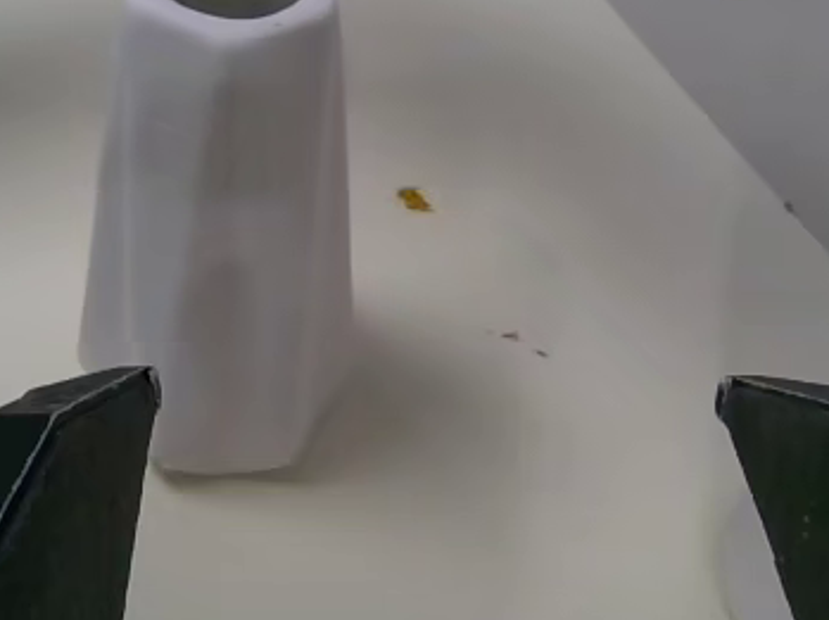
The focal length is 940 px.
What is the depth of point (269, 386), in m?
0.245
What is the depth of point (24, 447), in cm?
7.3
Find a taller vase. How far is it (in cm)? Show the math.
Pixel: (222, 245)
Endpoints: (98, 201), (345, 201)
Span in the image = 345 - 98 = 247 px
True span ≈ 5.7 cm
Depth = focal length × true span / span in the image = 940 × 5.7 / 247 = 21.7 cm
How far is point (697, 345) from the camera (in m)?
0.341
